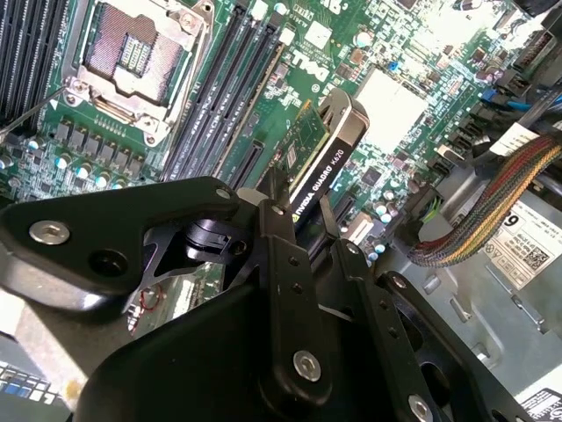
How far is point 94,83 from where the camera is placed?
22.2cm

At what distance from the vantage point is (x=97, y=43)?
213mm

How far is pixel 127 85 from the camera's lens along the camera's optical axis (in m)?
0.225

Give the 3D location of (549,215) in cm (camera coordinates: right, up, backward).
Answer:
(14.8, -0.3, -18.9)

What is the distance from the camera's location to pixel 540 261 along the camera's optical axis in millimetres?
182

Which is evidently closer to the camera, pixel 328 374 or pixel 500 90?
pixel 328 374

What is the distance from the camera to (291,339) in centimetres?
6.9

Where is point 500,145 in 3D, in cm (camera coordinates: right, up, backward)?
(13.1, 3.8, -20.4)

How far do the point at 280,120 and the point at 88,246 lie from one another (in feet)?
0.627

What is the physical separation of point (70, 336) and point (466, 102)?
0.262 metres

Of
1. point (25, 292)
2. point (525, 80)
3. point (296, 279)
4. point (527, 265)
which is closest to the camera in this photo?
point (25, 292)

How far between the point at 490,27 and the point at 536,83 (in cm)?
4.6

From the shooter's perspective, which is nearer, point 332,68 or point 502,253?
point 502,253

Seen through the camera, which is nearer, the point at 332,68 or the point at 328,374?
the point at 328,374

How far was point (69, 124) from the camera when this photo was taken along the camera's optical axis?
9.25 inches

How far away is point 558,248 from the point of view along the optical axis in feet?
0.579

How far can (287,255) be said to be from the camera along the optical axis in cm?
9.6

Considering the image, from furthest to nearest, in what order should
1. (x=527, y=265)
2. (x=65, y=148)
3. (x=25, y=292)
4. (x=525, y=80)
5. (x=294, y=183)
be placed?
1. (x=65, y=148)
2. (x=525, y=80)
3. (x=527, y=265)
4. (x=294, y=183)
5. (x=25, y=292)

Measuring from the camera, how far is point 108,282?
0.206 feet

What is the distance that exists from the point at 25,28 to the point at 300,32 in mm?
168

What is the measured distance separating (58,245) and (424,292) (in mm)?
234

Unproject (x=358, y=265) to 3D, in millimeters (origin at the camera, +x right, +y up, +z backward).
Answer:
(27, -19, -120)
